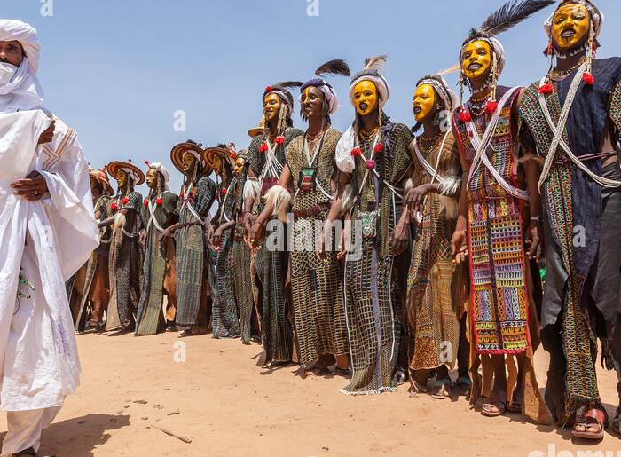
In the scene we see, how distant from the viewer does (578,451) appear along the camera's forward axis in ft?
10.6

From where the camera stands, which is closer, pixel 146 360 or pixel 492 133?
pixel 492 133

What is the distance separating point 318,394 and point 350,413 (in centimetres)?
62

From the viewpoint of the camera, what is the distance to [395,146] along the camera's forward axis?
4973 mm

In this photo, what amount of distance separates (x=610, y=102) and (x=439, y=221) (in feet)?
4.95

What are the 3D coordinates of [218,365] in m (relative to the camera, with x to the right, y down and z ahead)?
(-1.04, 1.56, 6.14)

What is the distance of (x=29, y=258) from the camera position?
3.29 meters

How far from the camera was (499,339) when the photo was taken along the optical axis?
13.1 ft

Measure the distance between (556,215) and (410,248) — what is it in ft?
5.28

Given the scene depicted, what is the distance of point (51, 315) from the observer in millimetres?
3196

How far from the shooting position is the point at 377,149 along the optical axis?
4944 millimetres

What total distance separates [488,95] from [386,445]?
8.80 ft

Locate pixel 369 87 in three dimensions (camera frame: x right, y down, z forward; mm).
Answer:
(526, -1233, 5007)

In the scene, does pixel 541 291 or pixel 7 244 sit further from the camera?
pixel 541 291

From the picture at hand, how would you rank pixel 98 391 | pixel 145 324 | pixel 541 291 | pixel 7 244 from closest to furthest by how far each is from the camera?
1. pixel 7 244
2. pixel 541 291
3. pixel 98 391
4. pixel 145 324

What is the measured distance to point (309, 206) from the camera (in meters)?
5.41

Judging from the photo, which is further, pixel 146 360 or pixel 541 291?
pixel 146 360

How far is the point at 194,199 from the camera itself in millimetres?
8645

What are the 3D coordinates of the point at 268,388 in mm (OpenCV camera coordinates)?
(-387, 1485, 4996)

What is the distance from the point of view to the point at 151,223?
923 centimetres

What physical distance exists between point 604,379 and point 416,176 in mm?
2658

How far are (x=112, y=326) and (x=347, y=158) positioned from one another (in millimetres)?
6133

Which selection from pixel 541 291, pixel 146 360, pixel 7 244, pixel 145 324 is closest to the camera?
pixel 7 244
